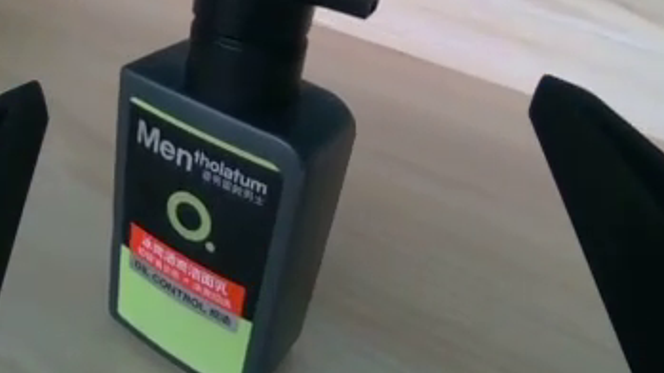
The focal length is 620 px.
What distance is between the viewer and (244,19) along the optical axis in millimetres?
148

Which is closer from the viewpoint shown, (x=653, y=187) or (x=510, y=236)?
(x=653, y=187)

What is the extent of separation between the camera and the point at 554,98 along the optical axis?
120 millimetres

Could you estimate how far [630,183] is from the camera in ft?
0.328

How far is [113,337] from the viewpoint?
22.4 centimetres

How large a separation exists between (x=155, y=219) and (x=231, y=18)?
0.072m

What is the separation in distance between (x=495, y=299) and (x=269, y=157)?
16.7 centimetres

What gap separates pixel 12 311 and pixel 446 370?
16.4cm

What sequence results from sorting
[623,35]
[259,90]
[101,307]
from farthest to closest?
1. [623,35]
2. [101,307]
3. [259,90]

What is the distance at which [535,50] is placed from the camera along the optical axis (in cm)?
45.8

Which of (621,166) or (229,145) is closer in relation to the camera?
(621,166)

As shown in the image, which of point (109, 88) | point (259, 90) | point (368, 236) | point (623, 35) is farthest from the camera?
point (623, 35)

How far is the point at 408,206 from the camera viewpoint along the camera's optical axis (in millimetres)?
332

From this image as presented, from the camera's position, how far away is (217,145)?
0.539 ft

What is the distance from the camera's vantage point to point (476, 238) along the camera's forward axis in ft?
1.060

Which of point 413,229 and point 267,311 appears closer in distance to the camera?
point 267,311

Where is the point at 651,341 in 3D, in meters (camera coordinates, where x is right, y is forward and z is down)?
(0.045, 0.097, 0.021)

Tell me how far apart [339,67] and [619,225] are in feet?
1.195

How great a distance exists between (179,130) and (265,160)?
2.7 cm

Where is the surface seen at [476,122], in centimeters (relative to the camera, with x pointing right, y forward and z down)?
(9.4, 42.2, -4.3)

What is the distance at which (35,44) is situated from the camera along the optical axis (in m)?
0.386

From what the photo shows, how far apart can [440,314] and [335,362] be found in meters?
0.056

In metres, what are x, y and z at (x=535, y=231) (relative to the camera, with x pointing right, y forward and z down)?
(0.103, 0.338, 0.022)
